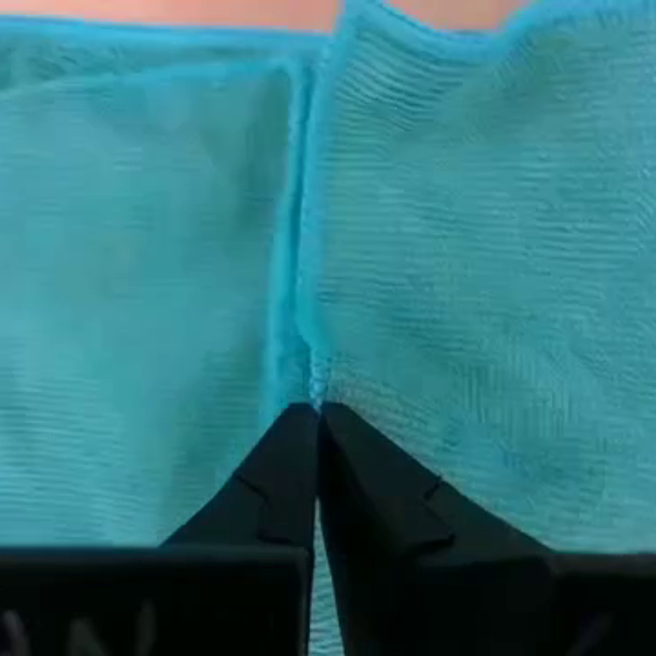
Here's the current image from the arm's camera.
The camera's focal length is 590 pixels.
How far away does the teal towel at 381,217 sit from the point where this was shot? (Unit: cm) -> 13.2 centimetres.
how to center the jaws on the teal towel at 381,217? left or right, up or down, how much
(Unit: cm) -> 1.6 centimetres right, then 3.5 centimetres up.
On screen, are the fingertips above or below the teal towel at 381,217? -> Below.
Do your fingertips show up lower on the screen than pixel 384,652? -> No.
